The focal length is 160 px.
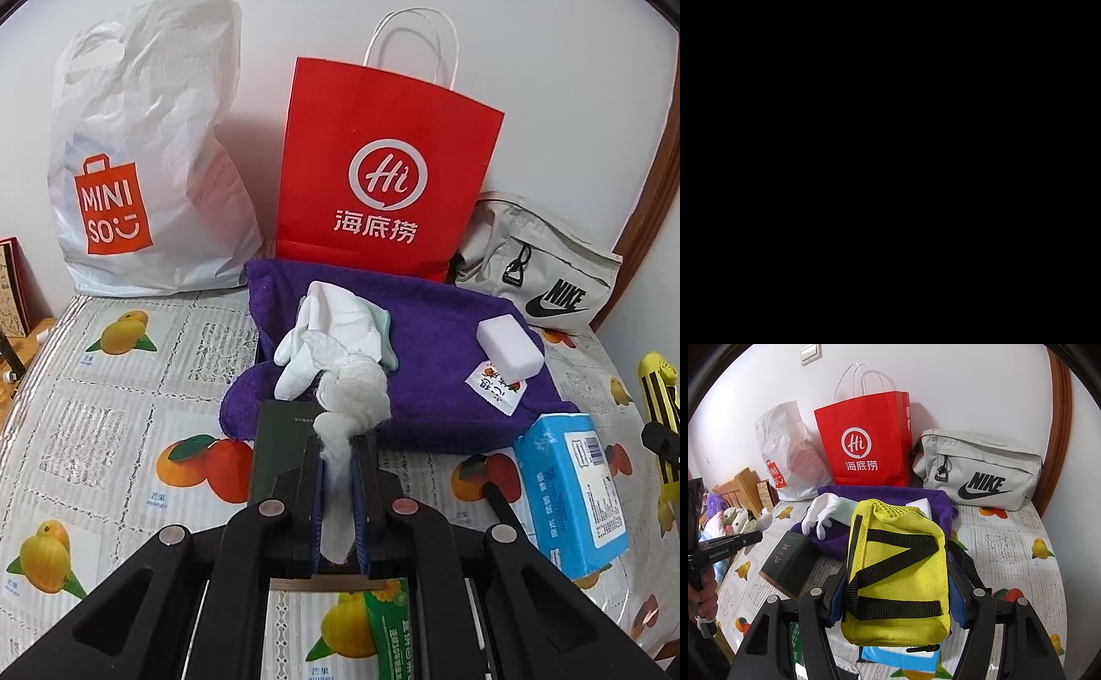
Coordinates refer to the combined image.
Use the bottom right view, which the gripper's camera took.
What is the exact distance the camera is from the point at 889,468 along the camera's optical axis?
0.385 m

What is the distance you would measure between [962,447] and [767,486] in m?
0.943

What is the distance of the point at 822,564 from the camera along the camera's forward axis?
0.292 meters

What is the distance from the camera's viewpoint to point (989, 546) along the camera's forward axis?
0.947 feet

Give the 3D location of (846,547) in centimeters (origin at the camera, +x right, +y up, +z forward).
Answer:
(-10.5, -5.7, 31.3)

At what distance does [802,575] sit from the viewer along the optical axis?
9.94 inches

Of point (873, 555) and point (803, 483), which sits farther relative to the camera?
point (803, 483)

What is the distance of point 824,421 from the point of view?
327 millimetres

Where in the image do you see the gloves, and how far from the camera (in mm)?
(822, 512), 327 mm

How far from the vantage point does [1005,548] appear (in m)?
0.277

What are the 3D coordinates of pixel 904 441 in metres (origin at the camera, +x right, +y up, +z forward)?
(0.015, 0.193, 0.357)

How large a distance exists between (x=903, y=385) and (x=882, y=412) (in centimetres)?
15.1

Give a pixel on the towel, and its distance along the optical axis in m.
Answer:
[884,496], 0.417 m

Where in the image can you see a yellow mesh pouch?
(897, 584)

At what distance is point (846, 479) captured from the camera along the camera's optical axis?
447 mm

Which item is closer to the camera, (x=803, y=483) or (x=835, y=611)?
(x=835, y=611)

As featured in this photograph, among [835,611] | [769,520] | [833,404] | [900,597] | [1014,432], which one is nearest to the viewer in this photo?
[835,611]

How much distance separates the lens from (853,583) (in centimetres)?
8.4

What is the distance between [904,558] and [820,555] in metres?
0.272

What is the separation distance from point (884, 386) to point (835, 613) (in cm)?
50.6
